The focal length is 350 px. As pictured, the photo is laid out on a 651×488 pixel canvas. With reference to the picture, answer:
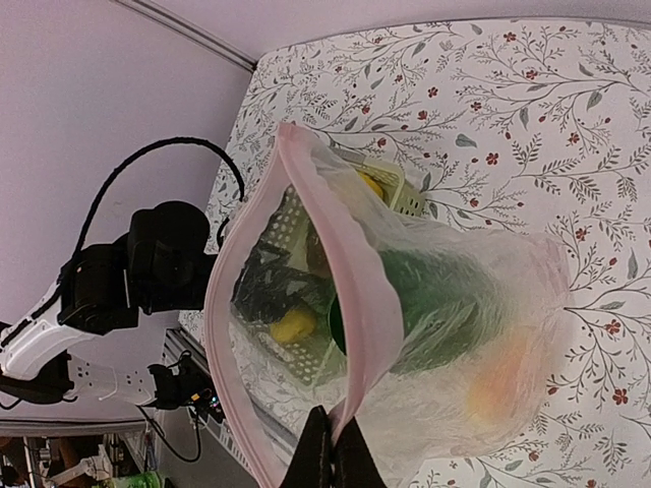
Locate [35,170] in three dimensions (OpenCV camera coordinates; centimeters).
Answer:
(-59.2, -14.6, 51.9)

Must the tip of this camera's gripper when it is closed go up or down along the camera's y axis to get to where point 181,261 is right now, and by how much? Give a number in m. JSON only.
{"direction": "up", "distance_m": 0.035}

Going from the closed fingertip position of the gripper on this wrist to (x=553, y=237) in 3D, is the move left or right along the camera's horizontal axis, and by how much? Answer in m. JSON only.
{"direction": "right", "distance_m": 0.247}

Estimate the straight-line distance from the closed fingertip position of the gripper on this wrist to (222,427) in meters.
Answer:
0.659

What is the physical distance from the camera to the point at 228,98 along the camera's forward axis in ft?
2.684

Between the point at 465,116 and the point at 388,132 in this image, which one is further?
the point at 388,132

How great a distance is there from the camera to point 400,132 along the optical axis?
48.0 cm

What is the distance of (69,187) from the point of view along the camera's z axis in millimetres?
585

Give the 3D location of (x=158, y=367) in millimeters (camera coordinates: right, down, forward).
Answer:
(-335, 248, 602)

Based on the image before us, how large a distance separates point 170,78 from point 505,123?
0.708 meters

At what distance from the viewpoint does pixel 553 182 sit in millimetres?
333

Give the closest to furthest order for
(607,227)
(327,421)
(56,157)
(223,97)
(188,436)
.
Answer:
(327,421) → (607,227) → (56,157) → (188,436) → (223,97)

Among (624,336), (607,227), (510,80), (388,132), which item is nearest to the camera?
(624,336)

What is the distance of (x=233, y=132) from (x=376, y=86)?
0.397m

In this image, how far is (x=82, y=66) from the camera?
538mm

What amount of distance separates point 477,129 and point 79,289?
49.0 centimetres

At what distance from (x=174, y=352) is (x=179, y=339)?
4.1cm

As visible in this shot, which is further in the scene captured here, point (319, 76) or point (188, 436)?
point (188, 436)

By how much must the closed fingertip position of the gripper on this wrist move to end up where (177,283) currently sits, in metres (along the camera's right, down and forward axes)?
(-0.139, -0.015, 0.205)

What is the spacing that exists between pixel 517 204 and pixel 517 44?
234mm

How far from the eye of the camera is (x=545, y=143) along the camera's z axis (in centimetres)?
34.3

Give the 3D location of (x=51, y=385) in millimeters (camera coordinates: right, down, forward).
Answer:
(-391, 204, 354)

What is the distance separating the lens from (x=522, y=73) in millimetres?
369

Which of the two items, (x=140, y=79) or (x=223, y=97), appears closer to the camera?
(x=140, y=79)

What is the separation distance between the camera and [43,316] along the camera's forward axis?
0.925 feet

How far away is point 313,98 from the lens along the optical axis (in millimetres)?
614

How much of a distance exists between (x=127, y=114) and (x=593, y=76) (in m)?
0.844
